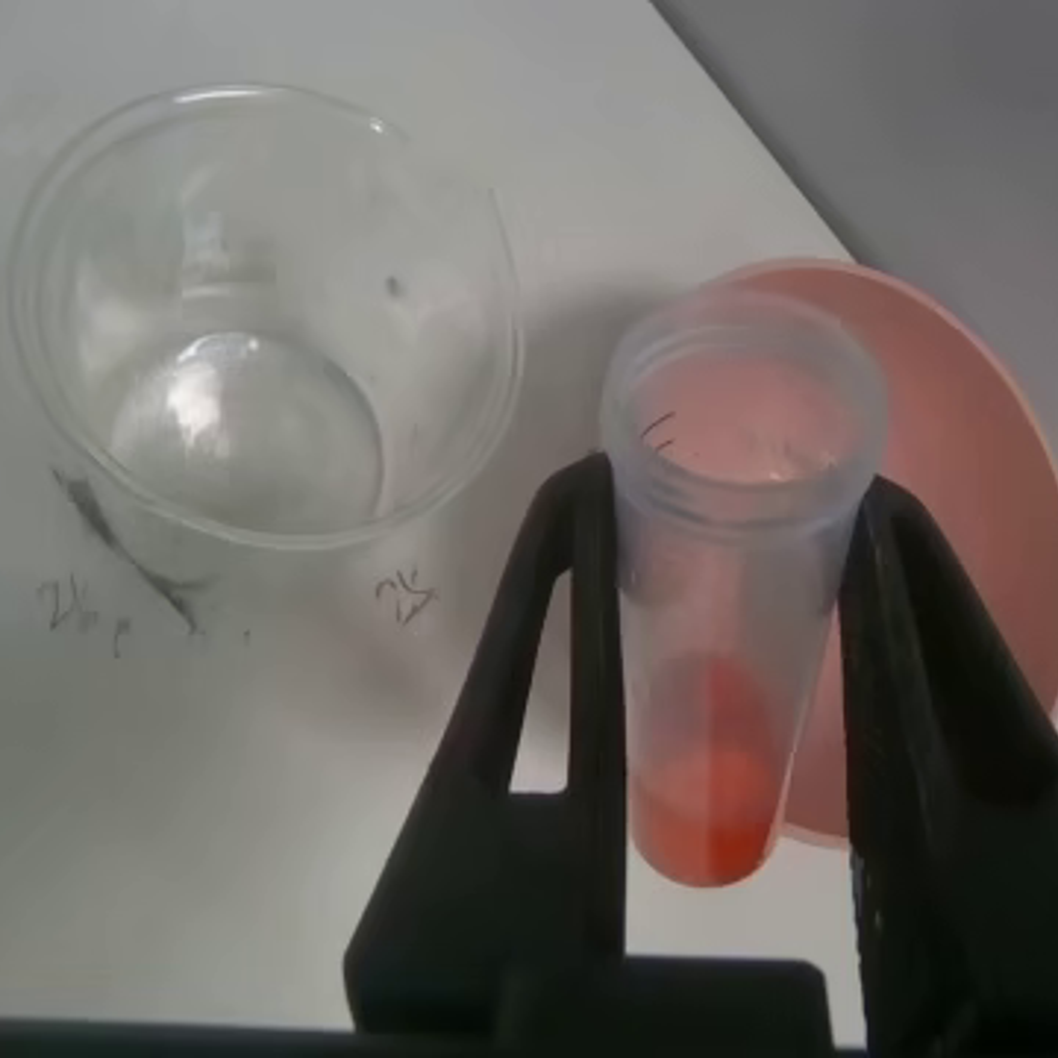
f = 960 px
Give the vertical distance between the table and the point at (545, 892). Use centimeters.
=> It's 18.7 cm up.
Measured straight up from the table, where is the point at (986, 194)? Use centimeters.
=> It's 5.8 cm up.
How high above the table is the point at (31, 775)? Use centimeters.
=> Its height is 0.0 cm.
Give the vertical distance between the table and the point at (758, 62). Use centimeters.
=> It's 1.8 cm up.
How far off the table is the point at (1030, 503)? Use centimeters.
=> It's 6.5 cm up.
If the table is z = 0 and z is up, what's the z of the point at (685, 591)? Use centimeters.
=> Its height is 15.6 cm.
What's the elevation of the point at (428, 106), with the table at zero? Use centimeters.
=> It's 0.0 cm up.
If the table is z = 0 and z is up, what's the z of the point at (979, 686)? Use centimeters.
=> It's 19.1 cm up.
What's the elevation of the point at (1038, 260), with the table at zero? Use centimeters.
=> It's 5.9 cm up.
